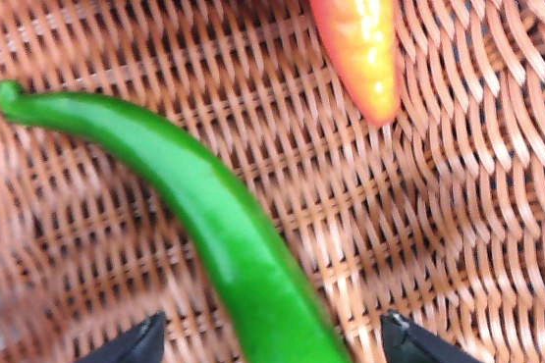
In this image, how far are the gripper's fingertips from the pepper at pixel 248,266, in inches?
0.8
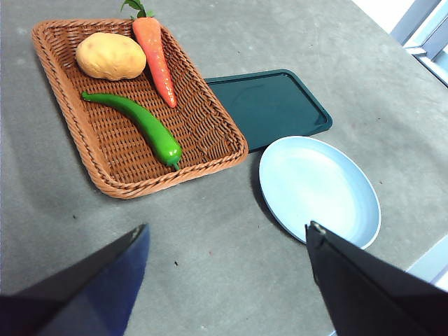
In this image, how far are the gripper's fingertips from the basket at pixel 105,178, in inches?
8.8
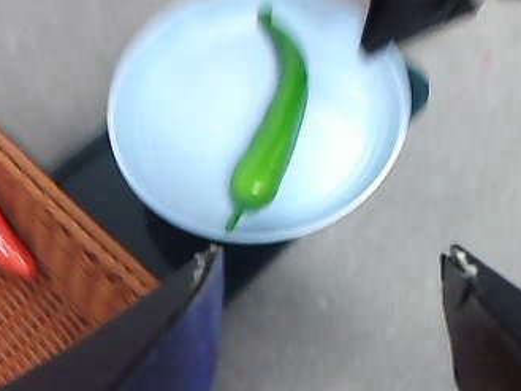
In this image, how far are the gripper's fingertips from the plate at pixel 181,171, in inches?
14.4
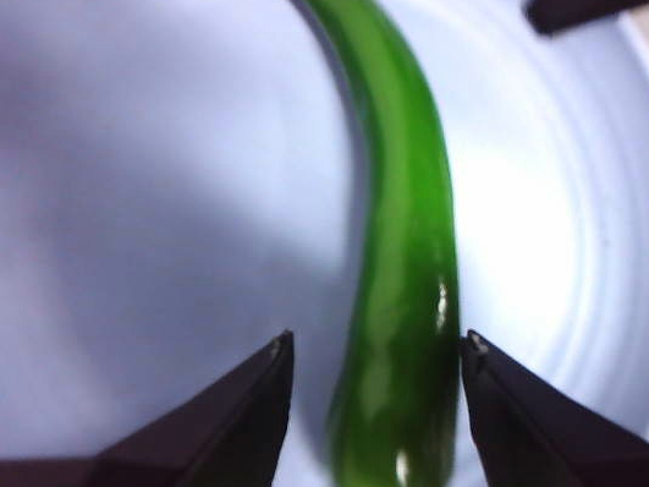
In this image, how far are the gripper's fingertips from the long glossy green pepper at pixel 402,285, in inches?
1.3
